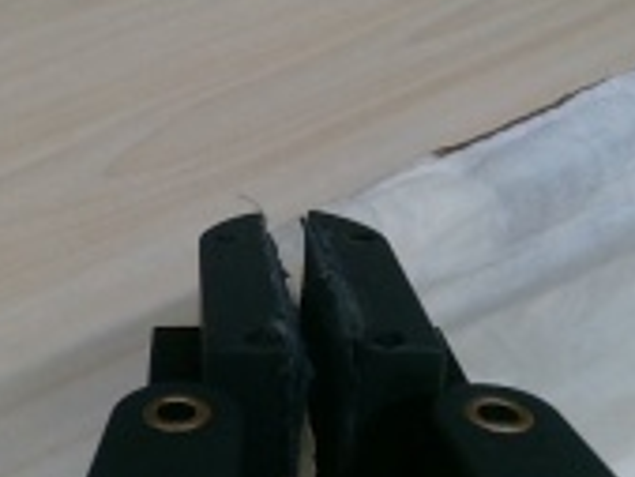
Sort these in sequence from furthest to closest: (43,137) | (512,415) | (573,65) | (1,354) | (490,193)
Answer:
(573,65)
(43,137)
(1,354)
(490,193)
(512,415)

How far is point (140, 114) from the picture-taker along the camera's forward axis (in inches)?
8.74

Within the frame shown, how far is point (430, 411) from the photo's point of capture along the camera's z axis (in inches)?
2.92

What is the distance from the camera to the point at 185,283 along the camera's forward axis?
19.2 cm

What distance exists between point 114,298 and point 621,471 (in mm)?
115

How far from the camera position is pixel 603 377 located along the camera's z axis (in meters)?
0.187

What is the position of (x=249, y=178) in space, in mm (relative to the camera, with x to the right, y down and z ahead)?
(-18, -16, 212)

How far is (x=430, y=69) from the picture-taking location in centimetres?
24.1

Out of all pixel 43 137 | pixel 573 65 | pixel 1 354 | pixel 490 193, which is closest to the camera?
pixel 490 193

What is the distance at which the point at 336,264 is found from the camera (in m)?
0.092

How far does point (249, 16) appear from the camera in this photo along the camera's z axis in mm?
249

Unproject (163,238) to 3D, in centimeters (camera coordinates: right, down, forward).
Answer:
(-3.9, 0.0, 19.9)

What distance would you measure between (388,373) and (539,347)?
0.118m

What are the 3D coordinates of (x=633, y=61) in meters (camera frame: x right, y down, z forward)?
(0.090, -0.051, 0.249)

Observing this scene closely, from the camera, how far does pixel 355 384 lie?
77mm

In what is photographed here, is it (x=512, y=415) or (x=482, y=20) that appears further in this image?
(x=482, y=20)

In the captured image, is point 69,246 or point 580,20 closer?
point 69,246

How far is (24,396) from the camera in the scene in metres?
0.172

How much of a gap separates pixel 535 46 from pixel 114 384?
15.8 cm

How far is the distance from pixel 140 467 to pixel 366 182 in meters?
0.157

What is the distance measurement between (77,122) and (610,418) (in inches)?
5.92
